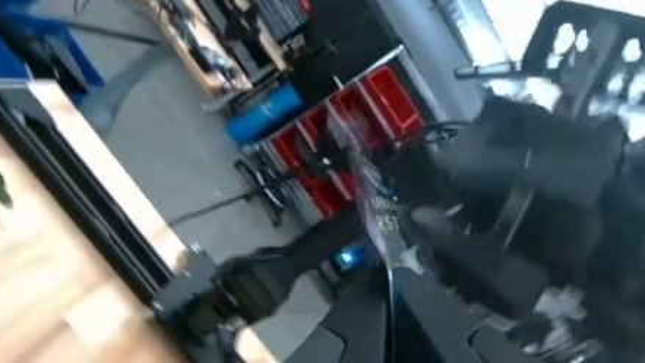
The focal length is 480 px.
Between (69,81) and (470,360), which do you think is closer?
(470,360)

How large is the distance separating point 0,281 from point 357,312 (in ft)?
1.63

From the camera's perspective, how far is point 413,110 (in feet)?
14.93

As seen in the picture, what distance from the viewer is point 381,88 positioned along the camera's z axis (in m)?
4.53

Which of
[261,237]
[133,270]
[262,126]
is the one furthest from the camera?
[262,126]

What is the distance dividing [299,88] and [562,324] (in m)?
4.40

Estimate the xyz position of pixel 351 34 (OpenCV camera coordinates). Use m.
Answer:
(0.280, -1.369, 4.498)

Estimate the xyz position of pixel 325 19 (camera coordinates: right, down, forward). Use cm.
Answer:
(3.4, -150.2, 450.6)

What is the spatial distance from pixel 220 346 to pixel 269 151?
3840mm

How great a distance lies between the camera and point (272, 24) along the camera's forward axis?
176.84 inches

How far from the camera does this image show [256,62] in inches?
158.53

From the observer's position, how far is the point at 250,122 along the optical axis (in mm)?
4371

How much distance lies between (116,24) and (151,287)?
3.32 m

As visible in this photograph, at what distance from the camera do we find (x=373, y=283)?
94mm

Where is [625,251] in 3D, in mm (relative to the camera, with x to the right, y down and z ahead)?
(134, 31, 201)

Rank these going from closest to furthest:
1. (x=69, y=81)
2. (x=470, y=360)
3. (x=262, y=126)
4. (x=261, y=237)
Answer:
(x=470, y=360) < (x=69, y=81) < (x=261, y=237) < (x=262, y=126)

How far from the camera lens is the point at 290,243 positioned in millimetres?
604

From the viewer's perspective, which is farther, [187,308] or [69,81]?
[69,81]

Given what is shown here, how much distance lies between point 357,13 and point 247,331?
4167 mm

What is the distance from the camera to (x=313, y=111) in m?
4.44

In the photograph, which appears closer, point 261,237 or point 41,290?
point 41,290

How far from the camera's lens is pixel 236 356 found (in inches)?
26.68

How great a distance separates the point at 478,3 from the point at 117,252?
176.33 inches
